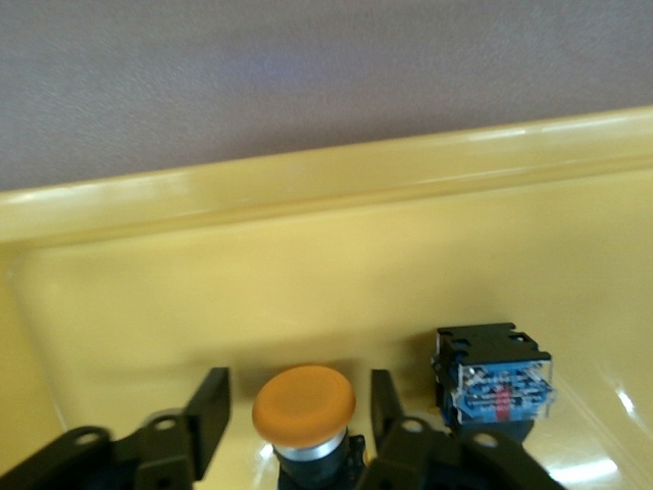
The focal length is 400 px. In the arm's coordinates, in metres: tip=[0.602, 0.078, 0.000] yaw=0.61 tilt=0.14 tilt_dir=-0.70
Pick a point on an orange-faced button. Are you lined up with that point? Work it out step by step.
Orange-faced button: at (304, 405)
Where the gripper would land: (303, 390)
Gap right in the picture ≈ 0.001 m
Gap up in the picture ≈ 0.007 m, ignoring height (the point only appears below the landing spot because of the viewpoint)
Picture right, in the arm's axes = (cos(yaw), sin(yaw)) = (cos(0.61), sin(0.61)) = (0.820, 0.573)
Picture up, in the arm's axes = (-sin(yaw), cos(yaw)) = (-0.573, 0.820)
Move = gap right × picture right + gap up × picture up = 0.001 × (0.820, 0.573) + 0.007 × (-0.573, 0.820) = (-0.003, 0.006) m
New position = tip + move = (0.602, 0.078) + (-0.003, 0.006) = (0.599, 0.084) m
Length of the move = √((-0.003)² + 0.006²) = 0.007 m
Lined up (within 0.02 m)? 0.007 < 0.02, so yes
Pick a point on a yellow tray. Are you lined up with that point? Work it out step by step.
Yellow tray: at (332, 255)
Where the gripper would land: (303, 390)
Gap right in the picture ≈ 0.013 m
Gap up in the picture ≈ 0.057 m
Picture right, in the arm's axes = (cos(yaw), sin(yaw)) = (cos(0.61), sin(0.61)) = (0.820, 0.573)
Picture up, in the arm's axes = (-sin(yaw), cos(yaw)) = (-0.573, 0.820)
Move = gap right × picture right + gap up × picture up = 0.013 × (0.820, 0.573) + 0.057 × (-0.573, 0.820) = (-0.022, 0.054) m
New position = tip + move = (0.602, 0.078) + (-0.022, 0.054) = (0.580, 0.132) m
Length of the move = √((-0.022)² + 0.054²) = 0.058 m
Lined up (within 0.02 m)? 0.058 ≥ 0.02, so no
